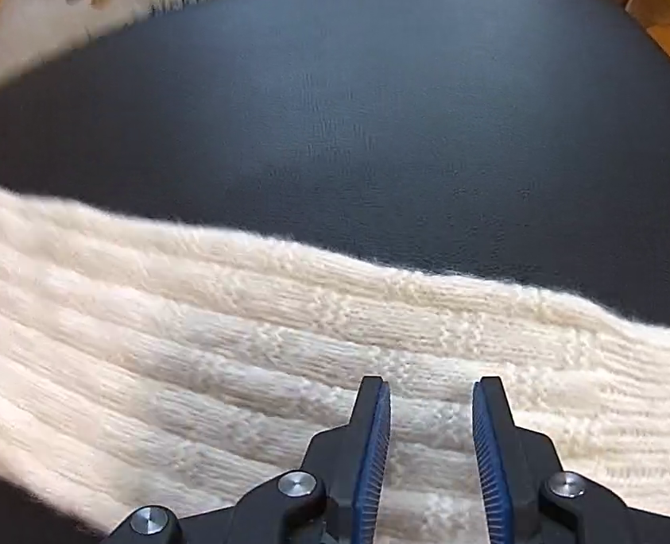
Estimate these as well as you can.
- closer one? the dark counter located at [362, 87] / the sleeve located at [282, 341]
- The sleeve.
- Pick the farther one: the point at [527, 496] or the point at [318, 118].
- The point at [318, 118].
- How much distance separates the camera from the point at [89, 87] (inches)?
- Roughly 10.1 inches.
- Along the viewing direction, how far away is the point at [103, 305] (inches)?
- Roughly 6.7 inches.
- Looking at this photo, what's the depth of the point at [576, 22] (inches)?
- Roughly 8.8 inches.
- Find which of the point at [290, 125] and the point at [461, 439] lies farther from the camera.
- The point at [290, 125].
